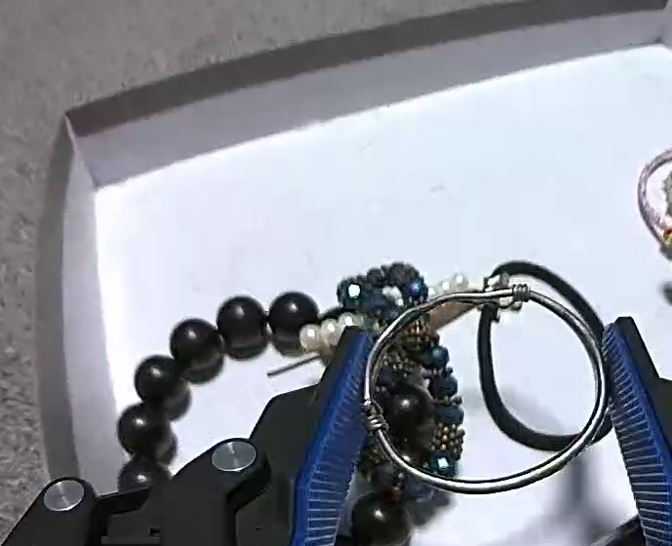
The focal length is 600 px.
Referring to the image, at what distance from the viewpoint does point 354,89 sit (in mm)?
232

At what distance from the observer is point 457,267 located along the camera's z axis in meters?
0.18

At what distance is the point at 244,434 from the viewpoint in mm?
153

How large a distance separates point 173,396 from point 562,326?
11.0 centimetres

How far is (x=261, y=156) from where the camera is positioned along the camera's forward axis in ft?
0.74

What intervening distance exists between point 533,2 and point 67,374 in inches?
8.96

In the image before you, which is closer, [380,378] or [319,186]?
[380,378]

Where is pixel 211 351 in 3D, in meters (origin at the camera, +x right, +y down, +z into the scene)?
(-0.035, 0.022, 0.162)

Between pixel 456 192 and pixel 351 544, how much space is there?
12.6 centimetres

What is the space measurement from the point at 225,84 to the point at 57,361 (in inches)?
4.77

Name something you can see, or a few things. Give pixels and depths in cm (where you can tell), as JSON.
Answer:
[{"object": "silver wire bangle", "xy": [493, 391]}, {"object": "black bead bracelet", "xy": [200, 357]}, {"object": "white tray", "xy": [122, 172], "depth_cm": 22.1}, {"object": "black cord", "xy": [541, 347]}]

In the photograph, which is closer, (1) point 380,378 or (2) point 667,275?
(1) point 380,378

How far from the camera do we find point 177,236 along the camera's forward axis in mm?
203

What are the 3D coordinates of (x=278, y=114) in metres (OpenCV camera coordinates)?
(-0.024, -0.060, 0.228)

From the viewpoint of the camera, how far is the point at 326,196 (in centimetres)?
21.0

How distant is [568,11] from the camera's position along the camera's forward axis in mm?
238

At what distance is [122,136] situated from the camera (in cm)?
21.4
